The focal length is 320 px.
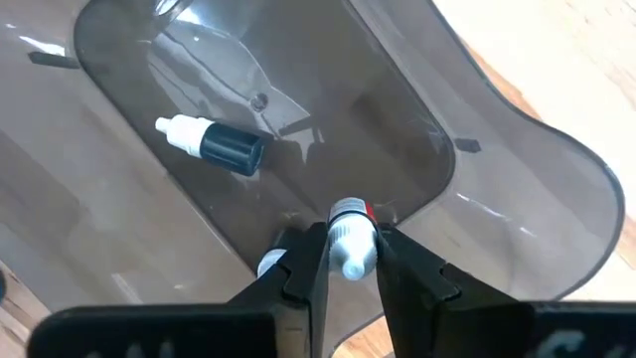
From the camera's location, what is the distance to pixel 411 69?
0.144 m

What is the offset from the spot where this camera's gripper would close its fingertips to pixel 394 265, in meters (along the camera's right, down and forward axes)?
(0.007, 0.003, -0.029)

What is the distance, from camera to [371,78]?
0.480 ft

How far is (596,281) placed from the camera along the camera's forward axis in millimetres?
154

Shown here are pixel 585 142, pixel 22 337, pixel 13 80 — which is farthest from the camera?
pixel 22 337

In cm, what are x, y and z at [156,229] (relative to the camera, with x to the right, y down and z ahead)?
(-8.9, 2.6, 17.2)

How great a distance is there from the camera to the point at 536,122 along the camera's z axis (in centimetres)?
14.3

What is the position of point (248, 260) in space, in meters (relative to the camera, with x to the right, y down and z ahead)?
(-0.039, 0.042, 0.170)

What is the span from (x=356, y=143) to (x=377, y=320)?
94mm

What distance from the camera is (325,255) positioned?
0.268ft

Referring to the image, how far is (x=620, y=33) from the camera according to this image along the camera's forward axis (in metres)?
0.133

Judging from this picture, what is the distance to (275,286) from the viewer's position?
0.206ft

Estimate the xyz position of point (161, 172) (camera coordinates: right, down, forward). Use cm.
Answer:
(-8.3, -0.4, 16.5)

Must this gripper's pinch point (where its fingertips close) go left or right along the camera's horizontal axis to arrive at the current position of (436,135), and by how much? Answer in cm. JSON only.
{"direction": "right", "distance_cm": 4.2}

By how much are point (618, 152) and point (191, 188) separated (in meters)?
0.201

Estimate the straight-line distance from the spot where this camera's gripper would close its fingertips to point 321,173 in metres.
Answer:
0.054

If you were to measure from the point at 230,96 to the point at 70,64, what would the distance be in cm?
8.4

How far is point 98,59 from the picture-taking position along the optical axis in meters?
0.157

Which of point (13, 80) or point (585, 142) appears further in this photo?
point (13, 80)

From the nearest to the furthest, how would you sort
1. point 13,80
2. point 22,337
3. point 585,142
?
point 585,142, point 13,80, point 22,337

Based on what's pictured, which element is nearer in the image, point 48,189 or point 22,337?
point 48,189

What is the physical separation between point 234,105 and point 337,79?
5.1 centimetres

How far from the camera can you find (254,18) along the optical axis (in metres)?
0.146

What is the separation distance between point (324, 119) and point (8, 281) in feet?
0.681

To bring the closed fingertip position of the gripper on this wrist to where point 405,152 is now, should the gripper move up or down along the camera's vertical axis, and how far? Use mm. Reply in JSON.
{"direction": "up", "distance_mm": 31}

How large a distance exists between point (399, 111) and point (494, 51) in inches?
1.86

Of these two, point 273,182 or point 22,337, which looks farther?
point 22,337
